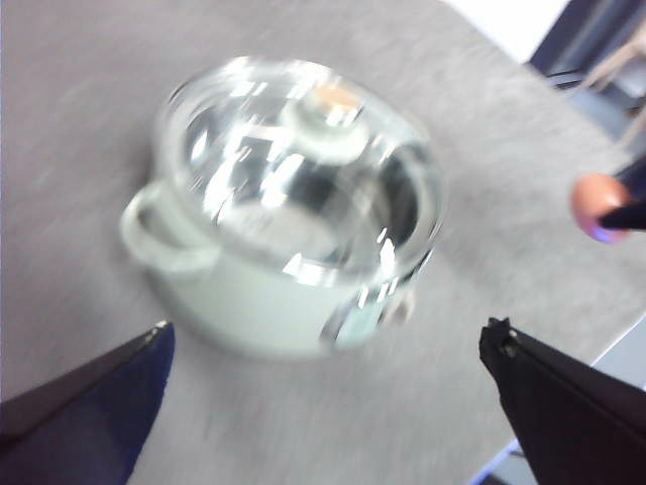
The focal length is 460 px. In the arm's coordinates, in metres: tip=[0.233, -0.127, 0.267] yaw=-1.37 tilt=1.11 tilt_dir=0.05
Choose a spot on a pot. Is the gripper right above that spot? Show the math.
Pot: at (274, 274)
Spot straight below the gripper: below the image
Gap right in the image ≈ -0.002 m
Gap up in the image ≈ 0.117 m
Image right, in the arm's axes = (cos(yaw), sin(yaw)) = (cos(-1.37), sin(-1.37)) = (0.199, -0.980)
Image up, in the arm's axes = (-sin(yaw), cos(yaw)) = (0.980, 0.199)
Move = gap right × image right + gap up × image up = -0.002 × (0.199, -0.980) + 0.117 × (0.980, 0.199) = (0.114, 0.025) m
Goal = tip + move = (0.233, -0.127) + (0.114, 0.025) = (0.347, -0.102) m
Length of the move = √(0.114² + 0.025²) = 0.117 m
Lined up (within 0.02 m)? 0.117 ≥ 0.02, so no
